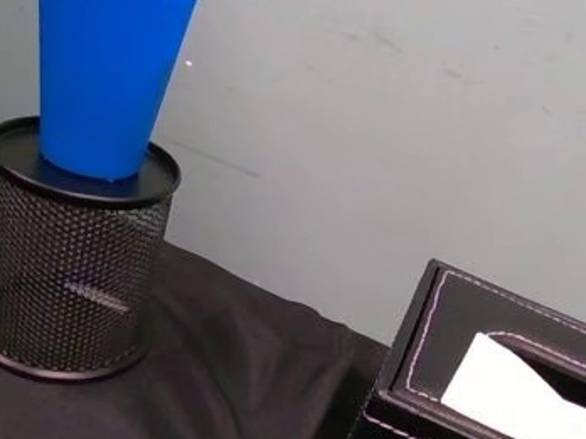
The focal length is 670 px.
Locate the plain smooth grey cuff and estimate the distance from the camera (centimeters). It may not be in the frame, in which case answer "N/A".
N/A
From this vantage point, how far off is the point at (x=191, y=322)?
About 37.4 centimeters
